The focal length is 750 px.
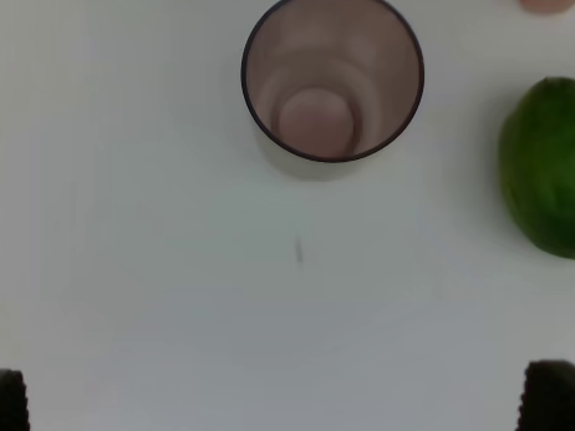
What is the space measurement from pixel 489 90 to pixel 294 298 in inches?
5.58

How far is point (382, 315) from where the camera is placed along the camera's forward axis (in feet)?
1.218

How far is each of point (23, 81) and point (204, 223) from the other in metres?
0.121

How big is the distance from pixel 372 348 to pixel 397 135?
0.432 feet

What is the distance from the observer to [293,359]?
369mm

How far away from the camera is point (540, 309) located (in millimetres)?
371

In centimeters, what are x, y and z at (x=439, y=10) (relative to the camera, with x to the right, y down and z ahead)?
(7.7, -10.4, 38.9)

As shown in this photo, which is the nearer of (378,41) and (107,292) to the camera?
(378,41)

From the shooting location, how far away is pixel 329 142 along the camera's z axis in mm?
381

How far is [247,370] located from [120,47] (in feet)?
0.578

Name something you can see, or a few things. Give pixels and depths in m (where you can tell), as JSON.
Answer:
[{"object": "cup", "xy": [331, 75]}, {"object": "lime", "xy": [570, 170], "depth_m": 0.322}]

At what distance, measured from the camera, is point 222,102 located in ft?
1.259

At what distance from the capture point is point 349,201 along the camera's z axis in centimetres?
37.7

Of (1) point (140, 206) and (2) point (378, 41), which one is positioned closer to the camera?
(2) point (378, 41)

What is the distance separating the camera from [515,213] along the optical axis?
0.348 meters

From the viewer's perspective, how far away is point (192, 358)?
0.369 m

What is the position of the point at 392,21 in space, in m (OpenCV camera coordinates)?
(0.039, -0.073, 0.287)
